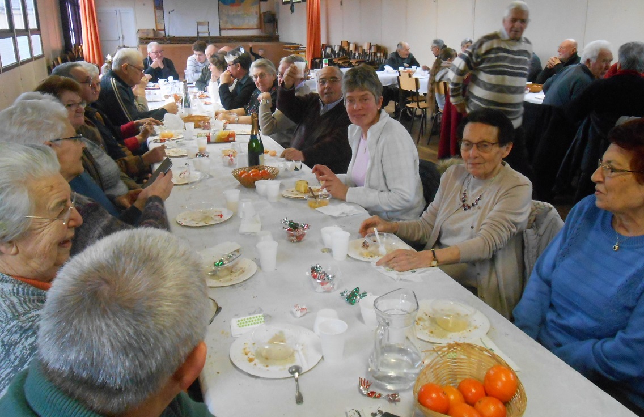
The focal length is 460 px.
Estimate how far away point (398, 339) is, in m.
1.106
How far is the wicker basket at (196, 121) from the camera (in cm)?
456.2
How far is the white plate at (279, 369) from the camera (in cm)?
115.4
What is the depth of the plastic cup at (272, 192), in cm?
237.1
